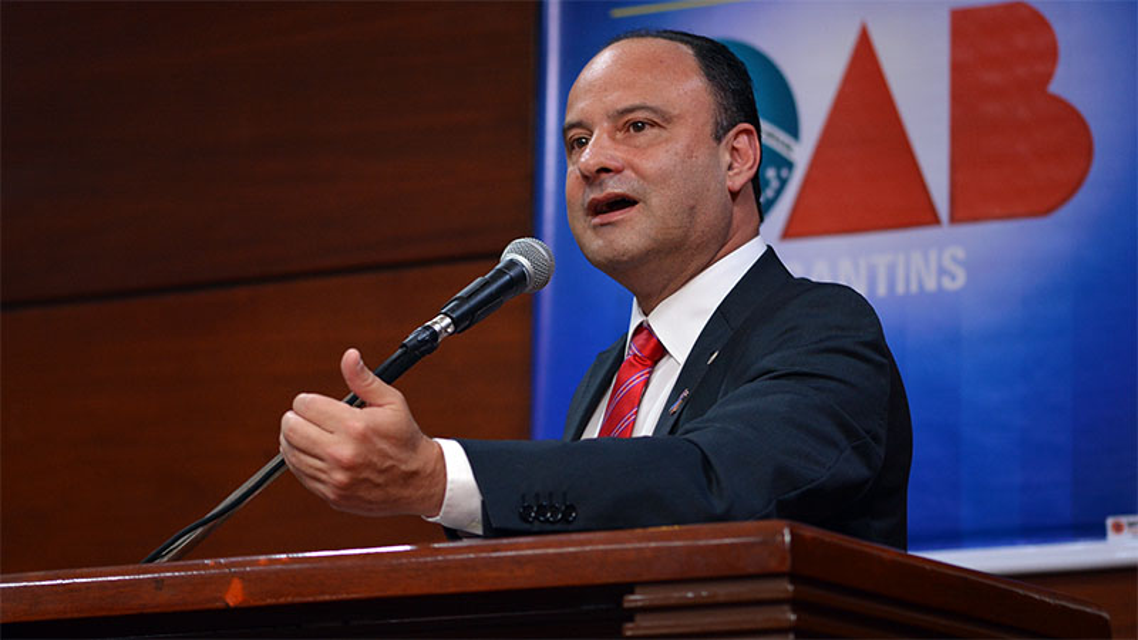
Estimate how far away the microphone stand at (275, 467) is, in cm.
495.2
